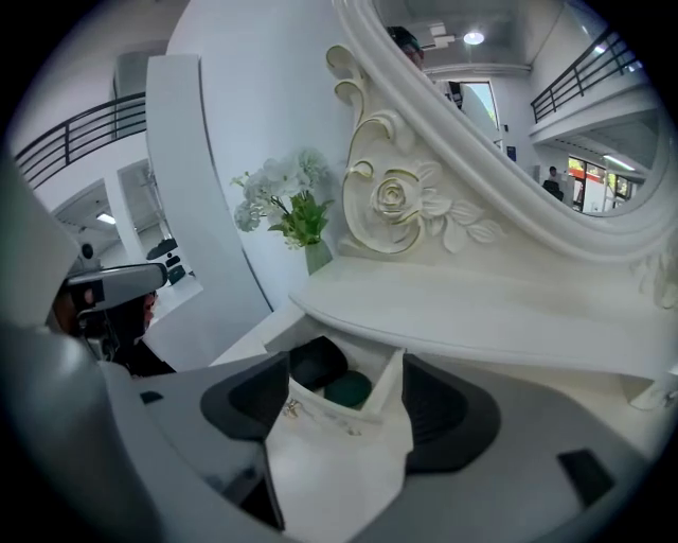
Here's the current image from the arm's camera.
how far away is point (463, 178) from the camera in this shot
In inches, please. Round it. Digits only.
5
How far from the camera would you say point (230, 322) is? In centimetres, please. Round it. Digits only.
70
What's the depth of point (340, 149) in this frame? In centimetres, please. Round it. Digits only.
23
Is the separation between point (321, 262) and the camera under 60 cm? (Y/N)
Y
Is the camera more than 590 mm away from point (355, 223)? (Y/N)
N
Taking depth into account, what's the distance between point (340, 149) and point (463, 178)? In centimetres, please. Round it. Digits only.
20
